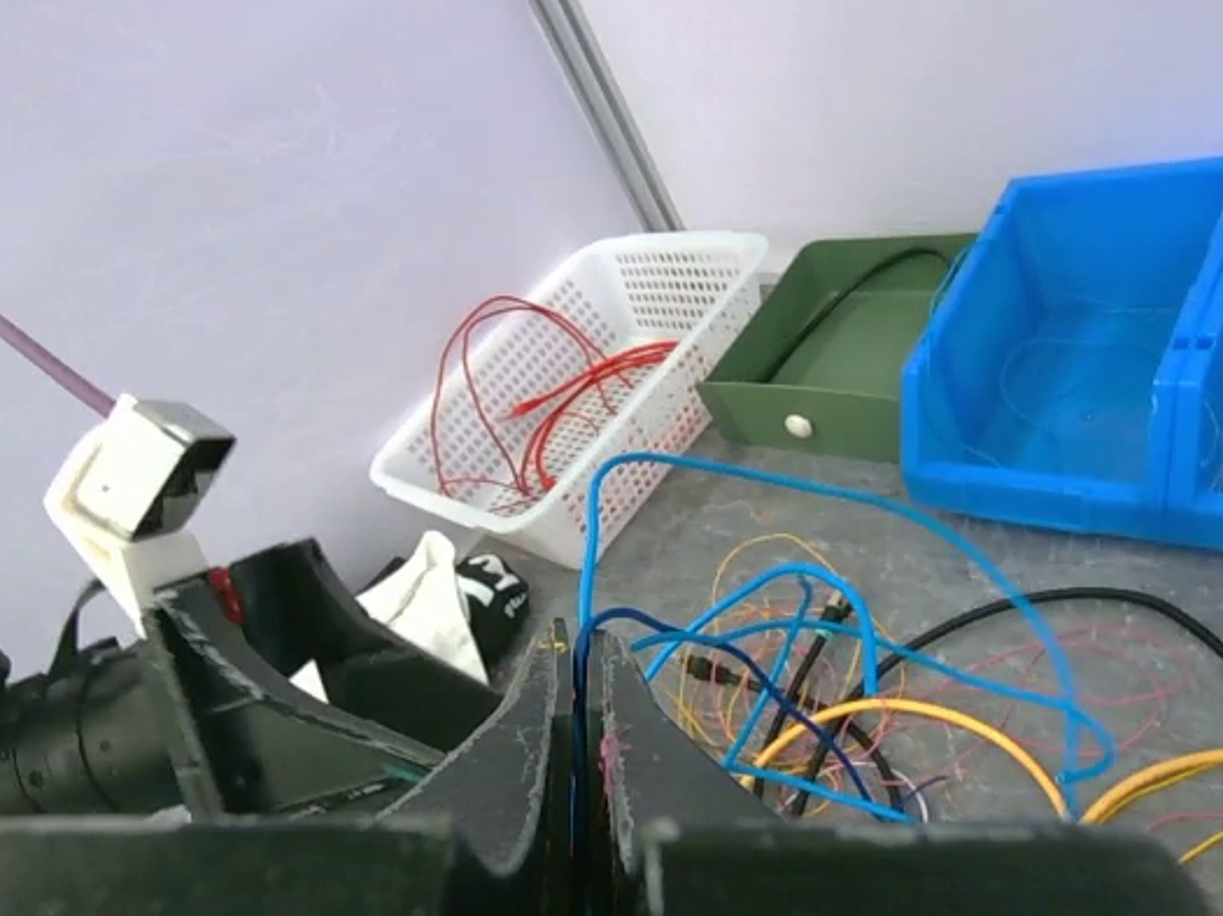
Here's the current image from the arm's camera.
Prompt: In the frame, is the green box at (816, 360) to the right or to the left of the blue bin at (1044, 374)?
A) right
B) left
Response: B)

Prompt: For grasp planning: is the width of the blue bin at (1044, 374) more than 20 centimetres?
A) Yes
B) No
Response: B)

